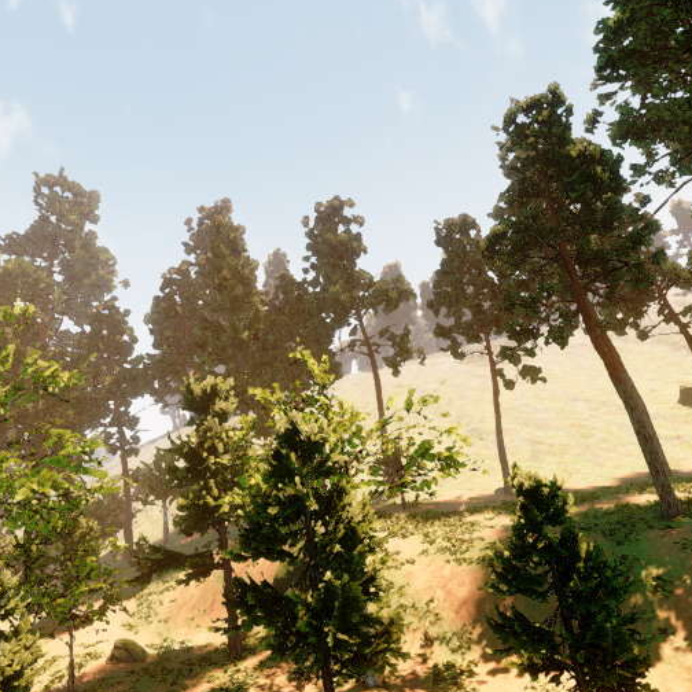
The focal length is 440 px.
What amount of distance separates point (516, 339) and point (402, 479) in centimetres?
1143

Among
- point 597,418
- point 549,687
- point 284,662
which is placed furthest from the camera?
point 597,418

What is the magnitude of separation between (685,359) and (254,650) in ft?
270

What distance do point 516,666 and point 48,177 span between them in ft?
287

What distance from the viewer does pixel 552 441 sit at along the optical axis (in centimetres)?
4670

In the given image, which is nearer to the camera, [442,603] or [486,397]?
[442,603]

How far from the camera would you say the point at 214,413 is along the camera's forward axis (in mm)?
23750

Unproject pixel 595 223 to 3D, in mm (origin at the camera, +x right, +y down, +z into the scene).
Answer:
(13886, -6914, 24633)

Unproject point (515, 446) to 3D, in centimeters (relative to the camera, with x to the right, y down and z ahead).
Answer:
(1798, 1066, 4744)

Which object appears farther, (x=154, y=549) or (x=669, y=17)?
(x=669, y=17)

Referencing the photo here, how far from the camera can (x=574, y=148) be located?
2304cm

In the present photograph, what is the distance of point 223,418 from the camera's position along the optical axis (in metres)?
24.2

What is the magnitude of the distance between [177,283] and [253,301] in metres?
11.8

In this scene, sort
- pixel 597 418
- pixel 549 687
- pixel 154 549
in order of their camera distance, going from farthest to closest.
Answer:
pixel 597 418
pixel 154 549
pixel 549 687

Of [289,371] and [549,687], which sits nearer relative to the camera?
[549,687]

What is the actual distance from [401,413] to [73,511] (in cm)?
5938

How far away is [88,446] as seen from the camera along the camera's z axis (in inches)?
609

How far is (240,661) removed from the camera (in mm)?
20007

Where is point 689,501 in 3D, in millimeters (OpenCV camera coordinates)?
(15920, 7190, 20872)

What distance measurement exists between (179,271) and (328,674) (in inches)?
1935

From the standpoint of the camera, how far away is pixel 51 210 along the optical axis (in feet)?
222

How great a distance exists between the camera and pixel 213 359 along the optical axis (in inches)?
1729

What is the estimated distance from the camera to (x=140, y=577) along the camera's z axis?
2002 centimetres
